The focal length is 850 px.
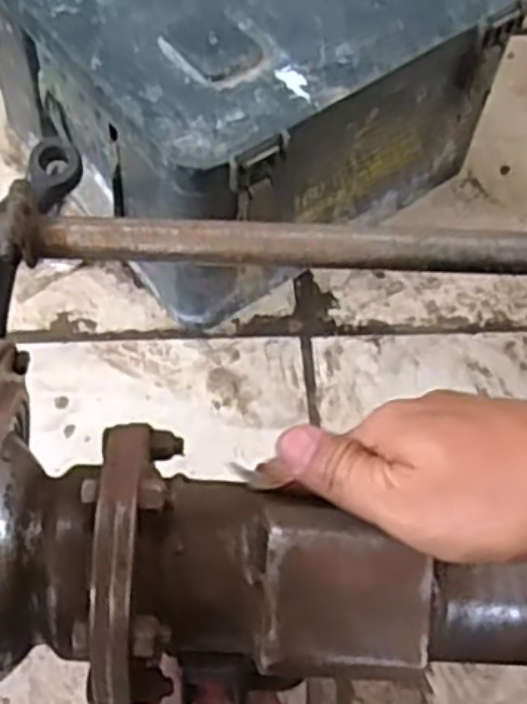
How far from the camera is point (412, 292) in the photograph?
0.838 meters

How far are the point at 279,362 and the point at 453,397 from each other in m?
0.469

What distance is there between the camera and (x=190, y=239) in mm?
424

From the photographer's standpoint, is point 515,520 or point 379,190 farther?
point 379,190

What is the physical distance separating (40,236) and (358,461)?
20.2 cm

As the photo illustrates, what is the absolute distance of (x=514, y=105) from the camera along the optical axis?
3.132ft

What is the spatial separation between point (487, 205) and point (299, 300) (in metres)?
0.223

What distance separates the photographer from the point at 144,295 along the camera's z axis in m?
0.809

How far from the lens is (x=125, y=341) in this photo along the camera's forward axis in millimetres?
782

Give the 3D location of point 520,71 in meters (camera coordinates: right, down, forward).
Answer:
(0.280, -0.306, 0.975)

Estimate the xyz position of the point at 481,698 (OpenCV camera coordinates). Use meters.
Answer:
(0.166, 0.265, 0.654)

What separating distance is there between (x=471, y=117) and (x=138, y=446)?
59.4 centimetres

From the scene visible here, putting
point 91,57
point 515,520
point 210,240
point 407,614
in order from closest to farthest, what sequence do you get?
point 515,520, point 407,614, point 210,240, point 91,57

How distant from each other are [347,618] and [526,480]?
0.298ft

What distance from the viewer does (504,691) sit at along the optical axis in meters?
0.657

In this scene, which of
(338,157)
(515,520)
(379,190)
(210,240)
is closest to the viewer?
(515,520)

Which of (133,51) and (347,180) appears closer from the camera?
(133,51)

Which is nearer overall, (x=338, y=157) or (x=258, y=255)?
(x=258, y=255)

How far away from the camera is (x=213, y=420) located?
29.57 inches

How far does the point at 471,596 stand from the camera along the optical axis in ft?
1.166

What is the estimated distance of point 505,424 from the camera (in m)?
0.301

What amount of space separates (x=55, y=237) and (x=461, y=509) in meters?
0.239

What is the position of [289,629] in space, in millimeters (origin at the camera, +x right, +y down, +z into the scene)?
(10, 106, 324)
